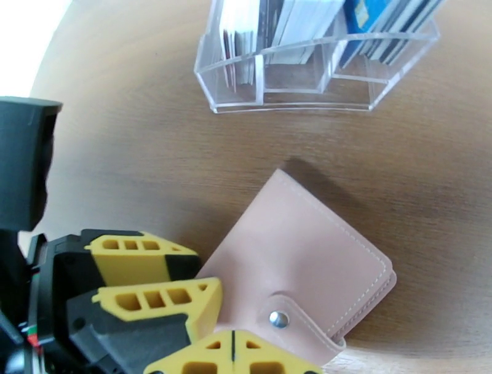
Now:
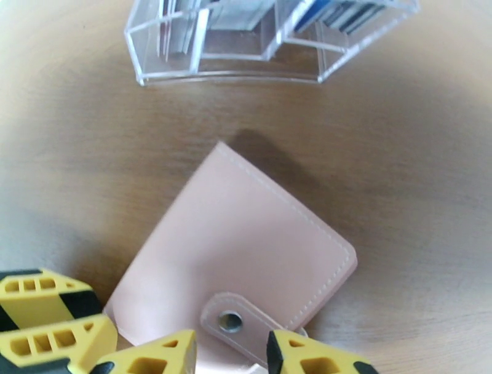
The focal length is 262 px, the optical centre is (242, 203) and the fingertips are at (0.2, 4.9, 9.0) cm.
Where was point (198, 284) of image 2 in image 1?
[258, 284]
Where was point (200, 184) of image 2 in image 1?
[264, 203]
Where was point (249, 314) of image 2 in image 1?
[296, 316]
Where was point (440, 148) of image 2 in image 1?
[483, 169]
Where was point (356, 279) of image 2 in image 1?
[402, 295]
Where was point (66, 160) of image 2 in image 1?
[149, 175]
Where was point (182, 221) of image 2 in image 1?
[248, 234]
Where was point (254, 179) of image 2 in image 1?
[304, 201]
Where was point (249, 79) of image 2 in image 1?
[309, 109]
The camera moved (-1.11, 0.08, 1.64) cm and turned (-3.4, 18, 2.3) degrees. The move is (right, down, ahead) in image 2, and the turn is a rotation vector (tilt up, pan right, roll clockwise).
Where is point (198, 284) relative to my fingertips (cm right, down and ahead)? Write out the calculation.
In image 1: (258, 284)
Lens distortion: too large to triangulate
Depth by eye ≈ 10.4 cm
Right of the camera ≈ -1.9 cm
Down from the camera ≈ 3.4 cm
From the fingertips = (right, down, depth) - fingertips = (-1.9, 3.4, 10.4) - (0.2, 4.9, 9.0) = (-2.1, -1.5, 1.4) cm
Would the fingertips close on that exact spot? no
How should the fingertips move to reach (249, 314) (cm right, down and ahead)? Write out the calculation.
In image 1: (296, 316)
Lens distortion: too large to triangulate
Depth by eye ≈ 10.0 cm
Right of the camera ≈ 0.3 cm
Down from the camera ≈ 4.6 cm
From the fingertips = (right, down, depth) - fingertips = (0.3, 4.6, 10.0) - (0.2, 4.9, 9.0) = (0.1, -0.3, 1.0) cm
Would the fingertips close on that exact spot? maybe
